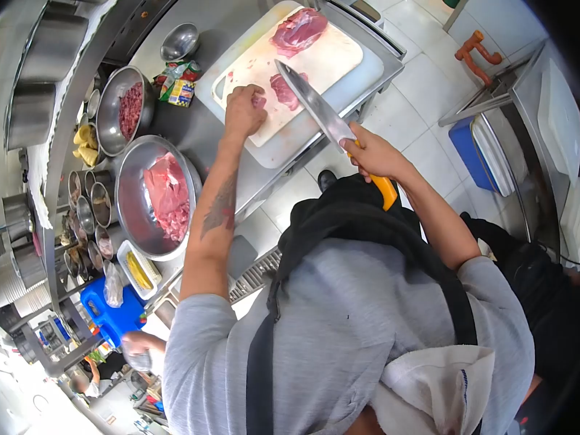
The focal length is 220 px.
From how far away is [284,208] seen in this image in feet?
4.716

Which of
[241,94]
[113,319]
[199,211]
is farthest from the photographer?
[113,319]

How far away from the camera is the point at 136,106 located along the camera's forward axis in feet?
1.850

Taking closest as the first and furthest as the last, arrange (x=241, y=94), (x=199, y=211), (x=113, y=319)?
(x=199, y=211) → (x=241, y=94) → (x=113, y=319)

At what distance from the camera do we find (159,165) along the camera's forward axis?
0.532 metres

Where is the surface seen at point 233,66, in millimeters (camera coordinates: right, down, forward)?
(-136, -398, 469)

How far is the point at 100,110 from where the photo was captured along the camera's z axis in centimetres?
53.9

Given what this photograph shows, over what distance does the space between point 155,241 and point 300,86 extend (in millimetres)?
652

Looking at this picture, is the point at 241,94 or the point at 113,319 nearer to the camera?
the point at 241,94

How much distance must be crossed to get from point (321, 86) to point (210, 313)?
19.27 inches

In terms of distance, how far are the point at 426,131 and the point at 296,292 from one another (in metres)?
1.433

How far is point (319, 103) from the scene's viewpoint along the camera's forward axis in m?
0.394

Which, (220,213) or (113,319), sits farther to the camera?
(113,319)

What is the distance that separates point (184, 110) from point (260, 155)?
30.7 centimetres

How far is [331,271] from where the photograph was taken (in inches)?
10.20

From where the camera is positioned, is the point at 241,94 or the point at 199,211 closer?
the point at 199,211

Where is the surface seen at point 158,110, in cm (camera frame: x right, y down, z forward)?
(-42.9, -36.8, 58.5)

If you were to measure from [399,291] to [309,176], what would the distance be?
1.189m

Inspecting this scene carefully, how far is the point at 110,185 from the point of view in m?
0.702

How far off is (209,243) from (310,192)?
1077mm

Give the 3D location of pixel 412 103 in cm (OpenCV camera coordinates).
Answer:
(81.6, -74.0, 114.2)

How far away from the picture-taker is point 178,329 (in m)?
0.232

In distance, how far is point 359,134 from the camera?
36.6cm
